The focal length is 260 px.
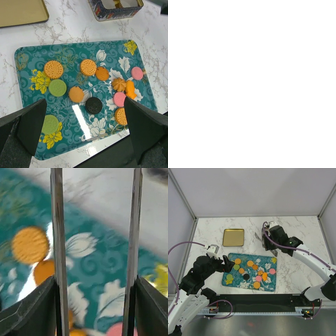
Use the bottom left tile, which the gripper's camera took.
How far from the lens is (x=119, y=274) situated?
338mm

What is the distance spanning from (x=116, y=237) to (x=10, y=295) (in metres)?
0.16

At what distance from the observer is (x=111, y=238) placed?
33.8 centimetres

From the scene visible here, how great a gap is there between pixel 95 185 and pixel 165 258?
13.1cm

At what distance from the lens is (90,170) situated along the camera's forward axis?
343mm

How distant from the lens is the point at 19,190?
14.02 inches

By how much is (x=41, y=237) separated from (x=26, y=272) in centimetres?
5.4

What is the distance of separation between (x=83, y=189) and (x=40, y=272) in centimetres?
12.3

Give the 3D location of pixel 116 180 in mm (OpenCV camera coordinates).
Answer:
(43, -93, 337)

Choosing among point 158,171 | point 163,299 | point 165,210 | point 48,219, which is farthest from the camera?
point 48,219

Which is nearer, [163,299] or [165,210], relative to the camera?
[163,299]

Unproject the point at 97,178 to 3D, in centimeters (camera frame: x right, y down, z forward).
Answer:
(1.8, -9.6, 34.2)

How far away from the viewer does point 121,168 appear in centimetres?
33.5

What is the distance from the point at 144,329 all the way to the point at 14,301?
0.916ft

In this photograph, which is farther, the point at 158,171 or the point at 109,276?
the point at 109,276

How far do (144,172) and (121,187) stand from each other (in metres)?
0.04

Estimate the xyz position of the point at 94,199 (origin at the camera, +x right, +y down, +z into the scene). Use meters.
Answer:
(0.014, -0.069, 0.344)

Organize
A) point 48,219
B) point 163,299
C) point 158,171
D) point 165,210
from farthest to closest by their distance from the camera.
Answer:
1. point 48,219
2. point 165,210
3. point 158,171
4. point 163,299

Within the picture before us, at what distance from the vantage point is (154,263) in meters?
0.33

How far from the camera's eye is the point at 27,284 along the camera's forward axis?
360 millimetres

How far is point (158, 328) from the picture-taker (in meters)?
0.09

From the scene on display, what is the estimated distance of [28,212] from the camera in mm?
355
